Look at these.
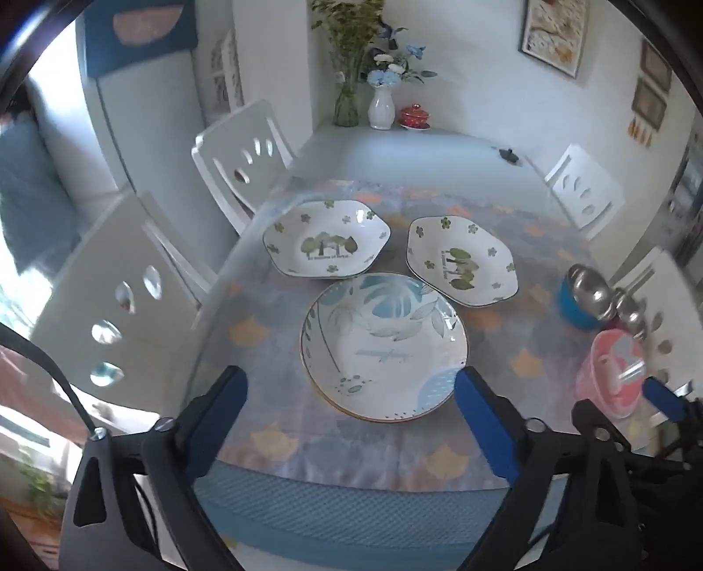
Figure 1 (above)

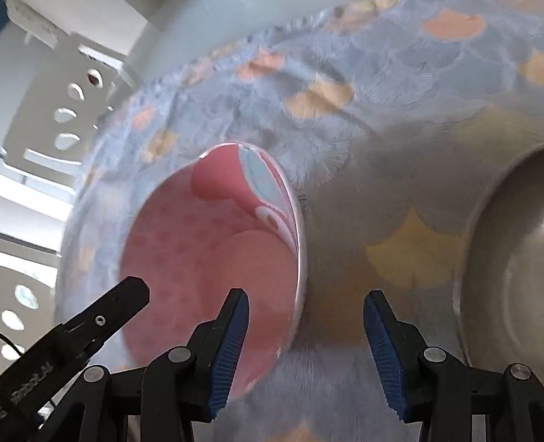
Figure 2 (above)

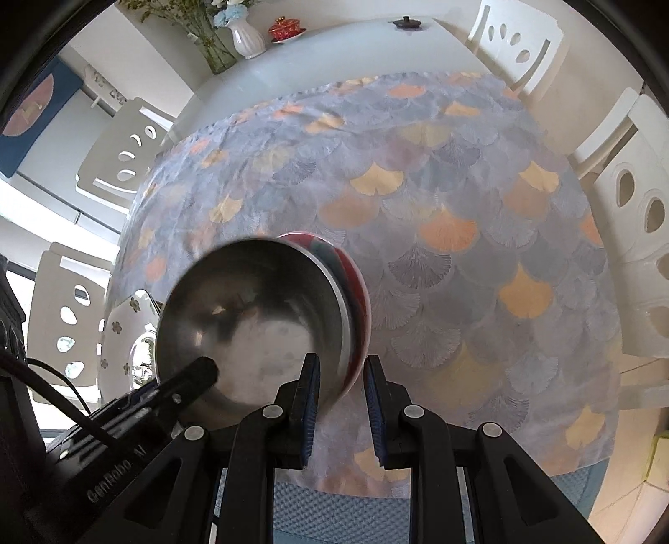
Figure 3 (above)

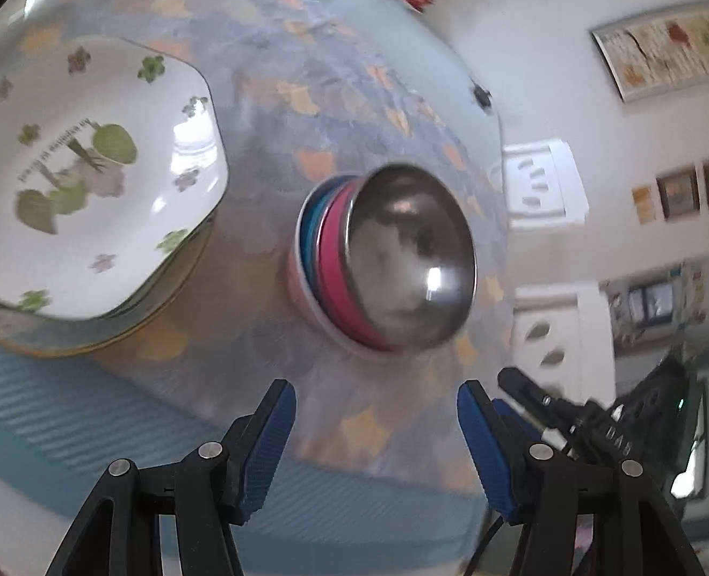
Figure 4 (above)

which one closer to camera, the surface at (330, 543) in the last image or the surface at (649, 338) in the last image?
the surface at (330, 543) in the last image
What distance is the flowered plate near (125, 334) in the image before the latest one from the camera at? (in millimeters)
257 millimetres
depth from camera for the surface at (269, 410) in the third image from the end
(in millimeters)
164 millimetres
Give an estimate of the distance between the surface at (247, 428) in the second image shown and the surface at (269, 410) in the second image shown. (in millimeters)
24 millimetres
